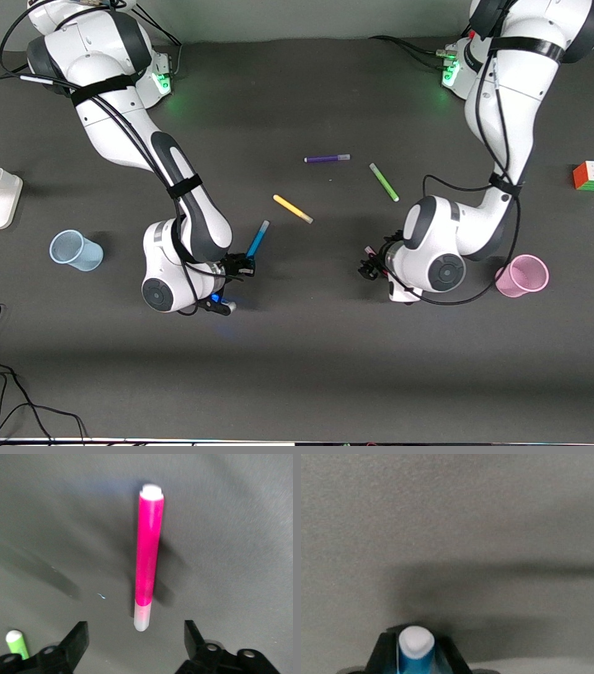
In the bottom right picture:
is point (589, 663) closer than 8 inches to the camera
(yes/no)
Yes

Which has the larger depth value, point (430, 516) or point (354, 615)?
Point (354, 615)

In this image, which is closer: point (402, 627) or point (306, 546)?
Point (306, 546)

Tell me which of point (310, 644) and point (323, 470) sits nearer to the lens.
Point (323, 470)

